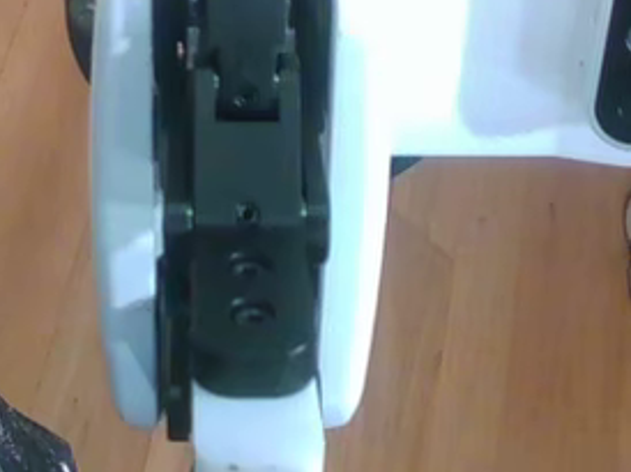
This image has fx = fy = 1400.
If you stretched a string from pixel (535, 337) straight to pixel (61, 72), how long would it be? (Unit: feet) No need to be exact. Number only.
Answer:
4
Distance of pixel (510, 434) relative to pixel (31, 254)? (Unit: feet) No need to be exact. Number only.
Answer:
3
whats closer to the camera pixel (31, 254) or pixel (535, 337)
Answer:
pixel (31, 254)
